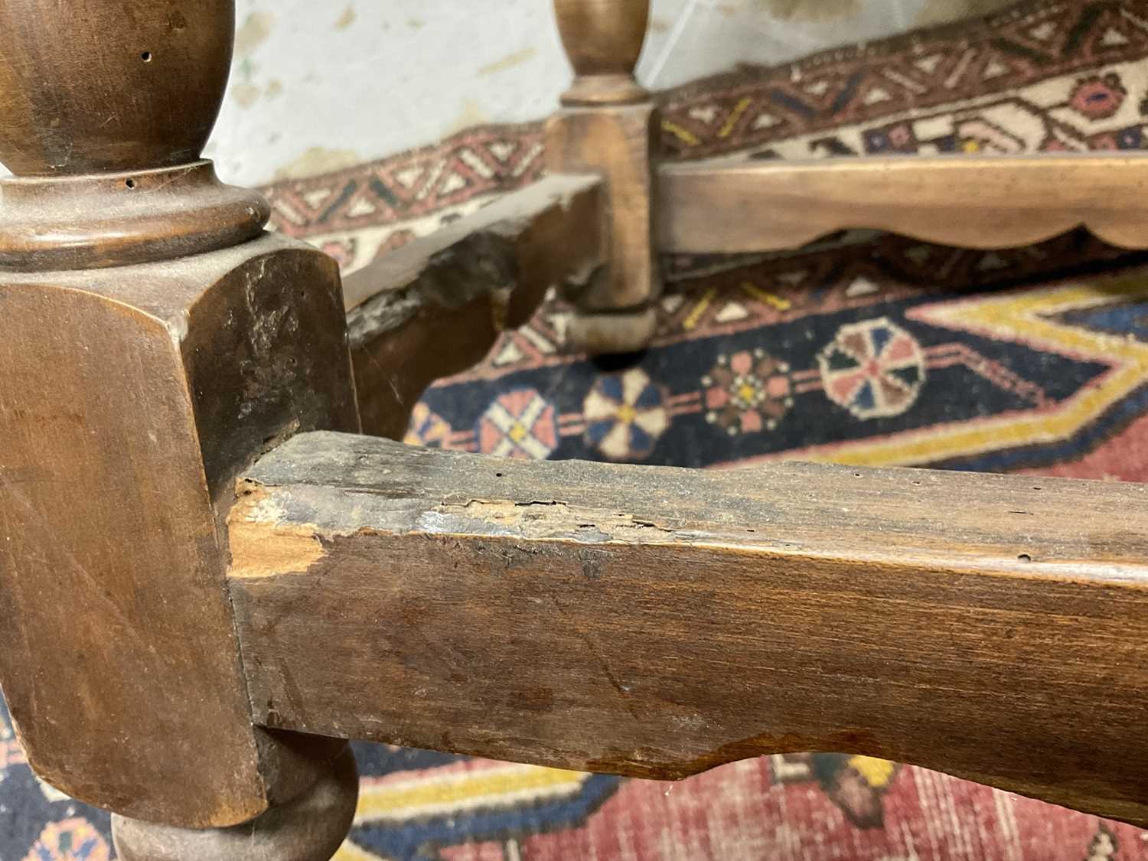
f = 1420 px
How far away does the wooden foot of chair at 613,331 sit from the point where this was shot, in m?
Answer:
I'd say 0.784 m.
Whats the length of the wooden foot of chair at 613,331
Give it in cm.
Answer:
5.0 cm, roughly.
